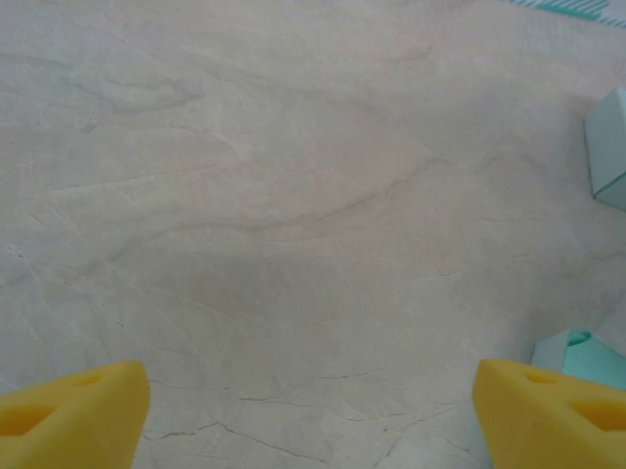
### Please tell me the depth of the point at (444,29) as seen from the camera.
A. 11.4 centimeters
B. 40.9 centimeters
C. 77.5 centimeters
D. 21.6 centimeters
B

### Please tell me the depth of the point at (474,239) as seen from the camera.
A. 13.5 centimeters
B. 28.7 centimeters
B

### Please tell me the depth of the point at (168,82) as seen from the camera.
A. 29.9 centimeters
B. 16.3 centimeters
A

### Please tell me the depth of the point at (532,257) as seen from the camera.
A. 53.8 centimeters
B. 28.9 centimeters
B

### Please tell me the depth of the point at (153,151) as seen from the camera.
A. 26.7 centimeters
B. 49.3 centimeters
A

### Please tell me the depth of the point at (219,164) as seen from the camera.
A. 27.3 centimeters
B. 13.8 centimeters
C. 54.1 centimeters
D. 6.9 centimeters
A

